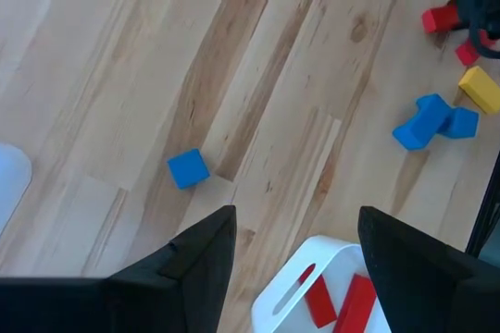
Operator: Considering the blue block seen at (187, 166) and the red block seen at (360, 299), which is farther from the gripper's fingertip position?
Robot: The red block.
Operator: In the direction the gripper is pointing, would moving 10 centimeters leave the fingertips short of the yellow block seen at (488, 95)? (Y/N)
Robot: Y.
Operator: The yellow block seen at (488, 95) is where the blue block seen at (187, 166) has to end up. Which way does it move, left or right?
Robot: Right.
